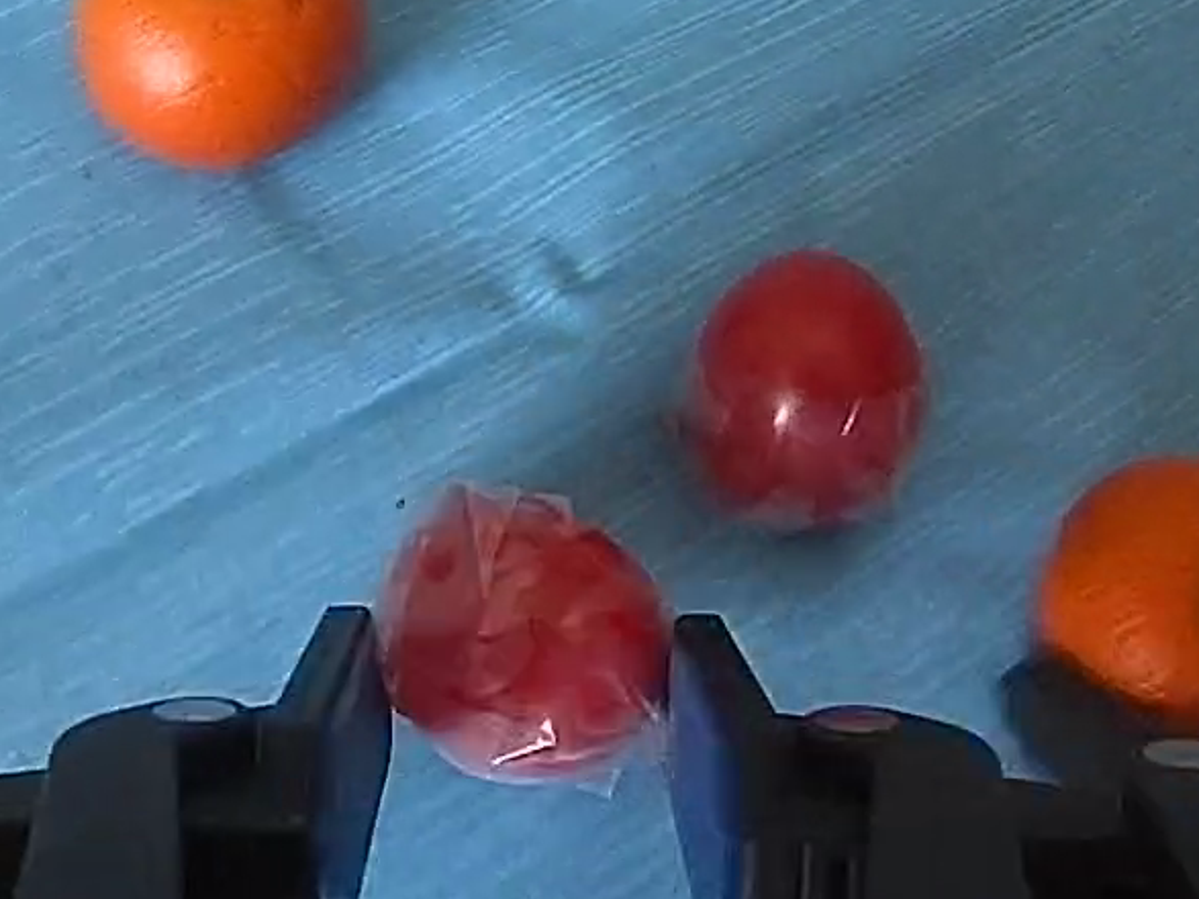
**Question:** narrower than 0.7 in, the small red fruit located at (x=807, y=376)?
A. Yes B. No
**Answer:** B

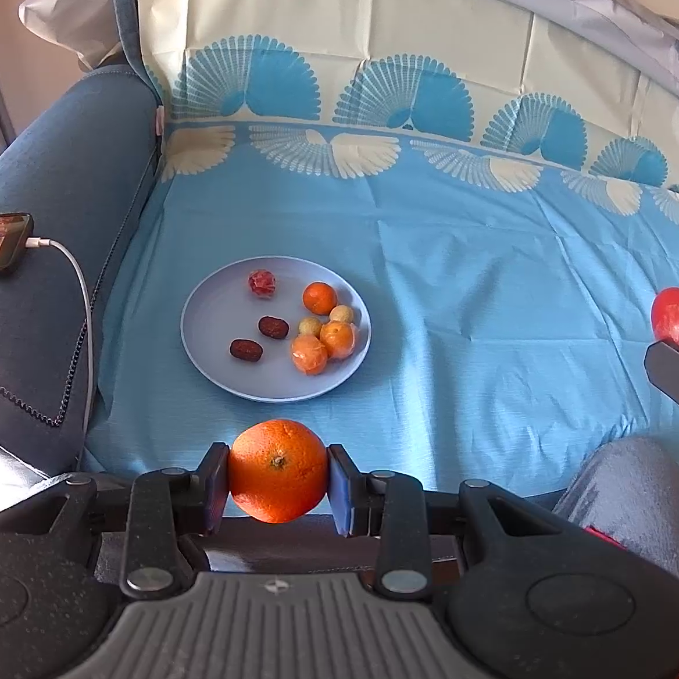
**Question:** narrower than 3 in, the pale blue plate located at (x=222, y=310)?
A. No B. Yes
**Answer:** A

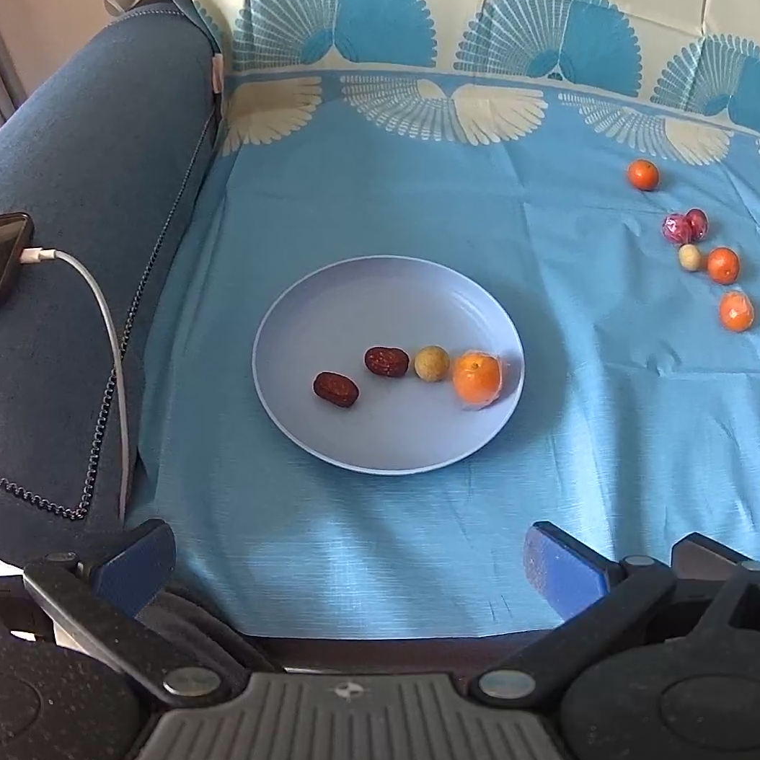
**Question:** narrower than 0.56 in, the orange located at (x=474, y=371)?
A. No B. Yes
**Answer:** A

